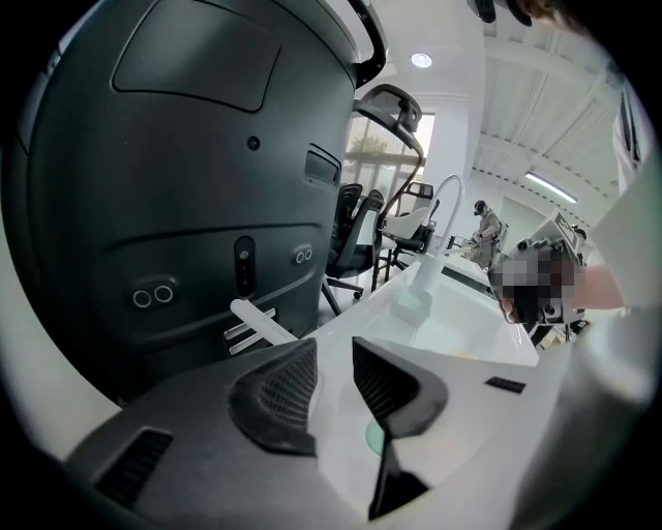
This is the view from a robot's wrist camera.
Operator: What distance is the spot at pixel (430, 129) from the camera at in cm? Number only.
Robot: 309.5
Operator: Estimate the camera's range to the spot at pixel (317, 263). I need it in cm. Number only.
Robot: 34.6
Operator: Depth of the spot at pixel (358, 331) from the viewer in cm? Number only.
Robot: 21.2
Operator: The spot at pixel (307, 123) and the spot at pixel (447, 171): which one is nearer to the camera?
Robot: spot at pixel (307, 123)
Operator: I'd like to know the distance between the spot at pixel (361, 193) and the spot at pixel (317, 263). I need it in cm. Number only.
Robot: 46.1
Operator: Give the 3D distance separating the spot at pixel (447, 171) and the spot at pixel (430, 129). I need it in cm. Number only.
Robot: 135.3
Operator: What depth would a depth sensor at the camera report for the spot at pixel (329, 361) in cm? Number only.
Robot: 15.8
